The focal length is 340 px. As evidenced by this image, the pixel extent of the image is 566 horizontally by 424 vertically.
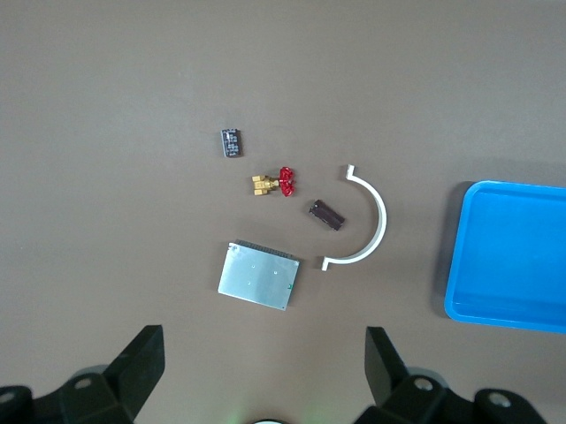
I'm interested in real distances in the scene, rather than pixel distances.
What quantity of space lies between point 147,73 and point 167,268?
363mm

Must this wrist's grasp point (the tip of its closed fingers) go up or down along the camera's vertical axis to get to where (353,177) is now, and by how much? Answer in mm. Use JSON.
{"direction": "up", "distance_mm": 130}

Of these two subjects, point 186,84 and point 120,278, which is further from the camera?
point 120,278

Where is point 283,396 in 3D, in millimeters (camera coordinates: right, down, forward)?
(-5, 370, 698)

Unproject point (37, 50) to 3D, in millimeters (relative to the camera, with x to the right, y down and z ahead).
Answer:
(-446, -297, 611)

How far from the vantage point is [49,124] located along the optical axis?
0.63 m

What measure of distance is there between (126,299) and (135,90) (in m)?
0.40

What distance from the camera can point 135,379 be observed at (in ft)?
0.40

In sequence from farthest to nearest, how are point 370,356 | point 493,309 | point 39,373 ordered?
1. point 39,373
2. point 493,309
3. point 370,356

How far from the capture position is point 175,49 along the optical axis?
60.2 centimetres

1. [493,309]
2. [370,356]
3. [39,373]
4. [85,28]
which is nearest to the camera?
[370,356]

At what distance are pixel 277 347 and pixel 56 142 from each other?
0.58 meters

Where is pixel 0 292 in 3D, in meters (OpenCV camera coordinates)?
(-0.574, 0.155, 0.684)

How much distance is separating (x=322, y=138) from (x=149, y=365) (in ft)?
1.75

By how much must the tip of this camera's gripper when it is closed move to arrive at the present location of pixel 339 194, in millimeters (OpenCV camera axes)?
(108, -101, 467)

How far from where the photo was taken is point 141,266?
2.185 ft

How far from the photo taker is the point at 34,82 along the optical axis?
2.033 feet

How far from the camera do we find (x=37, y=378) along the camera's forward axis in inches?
27.95

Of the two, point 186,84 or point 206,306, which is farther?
point 206,306

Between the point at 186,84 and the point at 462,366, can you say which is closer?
the point at 186,84

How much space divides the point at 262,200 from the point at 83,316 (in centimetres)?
43.5

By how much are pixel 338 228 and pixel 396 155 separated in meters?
0.17

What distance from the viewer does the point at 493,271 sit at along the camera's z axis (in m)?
0.64

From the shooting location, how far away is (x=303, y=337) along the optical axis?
2.222ft

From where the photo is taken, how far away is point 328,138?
0.62m

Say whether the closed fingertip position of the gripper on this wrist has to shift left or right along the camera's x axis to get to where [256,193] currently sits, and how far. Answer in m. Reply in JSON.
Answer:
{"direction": "left", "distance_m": 0.041}

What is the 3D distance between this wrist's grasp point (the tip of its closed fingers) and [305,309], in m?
0.52
